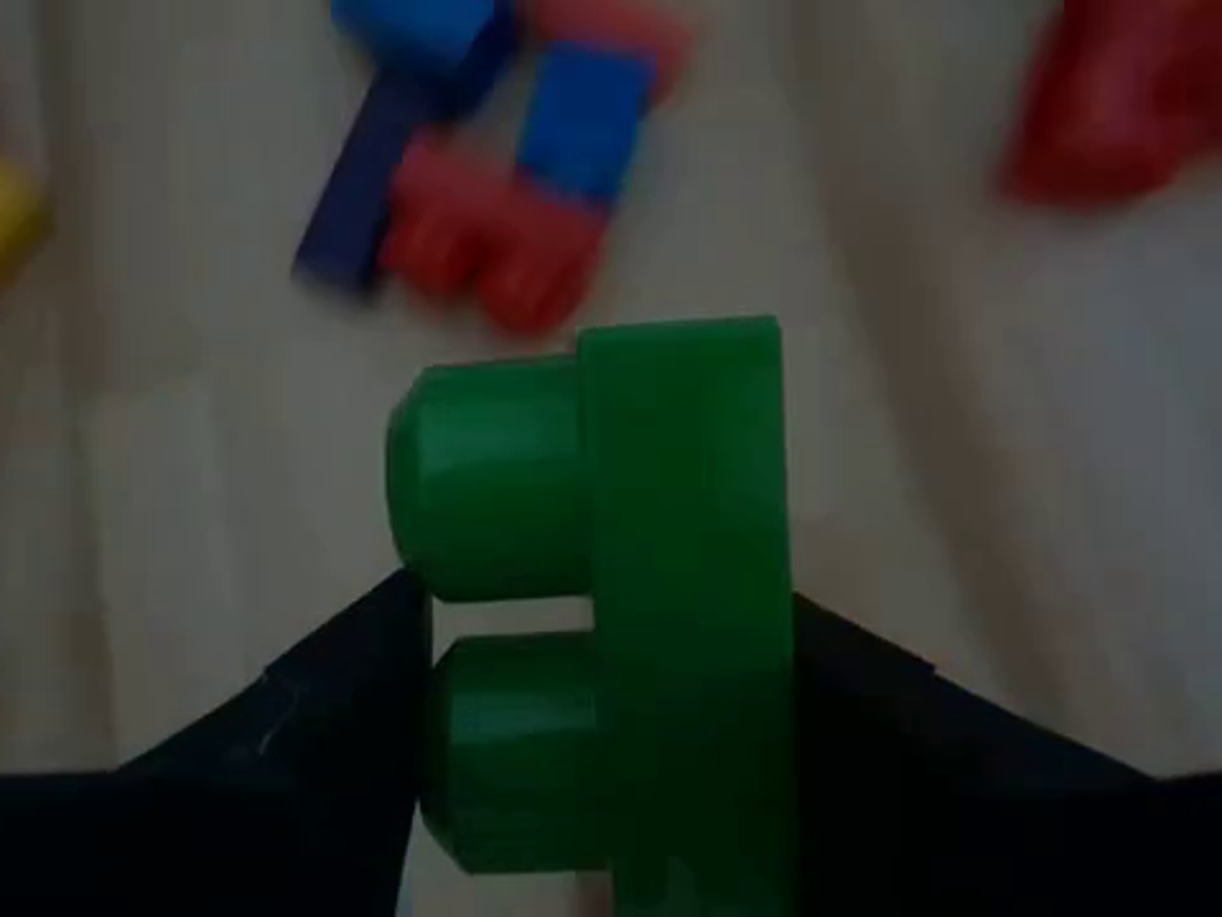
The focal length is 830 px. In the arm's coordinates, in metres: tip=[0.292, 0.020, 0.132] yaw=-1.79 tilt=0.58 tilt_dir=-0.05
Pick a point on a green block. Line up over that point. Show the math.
Green block: pixel (586, 469)
Going straight down, the gripper lands at: (581, 605)
Error right in the picture ≈ 0.001 m
Error up in the picture ≈ 0.013 m
Picture right, in the arm's axes = (cos(yaw), sin(yaw)) = (cos(-1.79), sin(-1.79)) = (-0.217, -0.976)
Picture up, in the arm's axes = (-sin(yaw), cos(yaw)) = (0.976, -0.217)
Move = error right × picture right + error up × picture up = 0.001 × (-0.217, -0.976) + 0.013 × (0.976, -0.217) = (0.012, -0.004) m
Goal = tip + move = (0.292, 0.020) + (0.012, -0.004) = (0.304, 0.016) m
Distance to move = √(0.012² + (-0.004)²) = 0.013 m
Lined up before the move (within 0.02 m)? 0.013 < 0.02, so yes
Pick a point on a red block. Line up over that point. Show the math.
Red block: pixel (484, 230)
Going straight down, the gripper lands at: (581, 605)
Error right in the picture ≈ -0.028 m
Error up in the picture ≈ 0.112 m
Picture right, in the arm's axes = (cos(yaw), sin(yaw)) = (cos(-1.79), sin(-1.79)) = (-0.217, -0.976)
Picture up, in the arm's axes = (-sin(yaw), cos(yaw)) = (0.976, -0.217)
Move = error right × picture right + error up × picture up = -0.028 × (-0.217, -0.976) + 0.112 × (0.976, -0.217) = (0.115, 0.003) m
Goal = tip + move = (0.292, 0.020) + (0.115, 0.003) = (0.407, 0.023) m
Distance to move = √(0.115² + 0.003²) = 0.115 m
Lined up before the move (within 0.02 m)? 0.115 ≥ 0.02, so no
